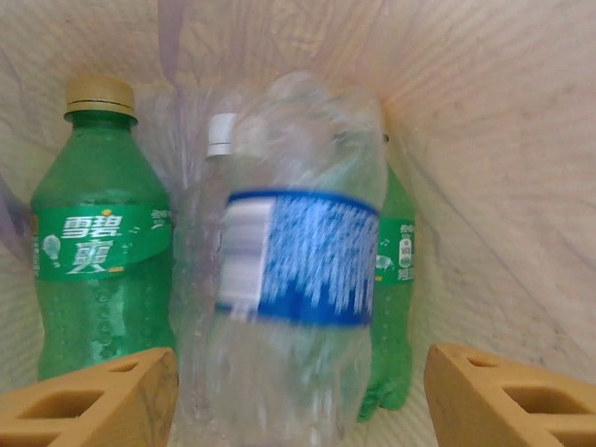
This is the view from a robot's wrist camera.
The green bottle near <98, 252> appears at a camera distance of 6.5 in.
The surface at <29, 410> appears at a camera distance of 2.5 in.
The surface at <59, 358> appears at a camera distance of 6.6 in.
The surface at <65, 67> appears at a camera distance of 6.6 in.
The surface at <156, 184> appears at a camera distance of 7.4 in.
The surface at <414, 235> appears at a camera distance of 7.8 in.
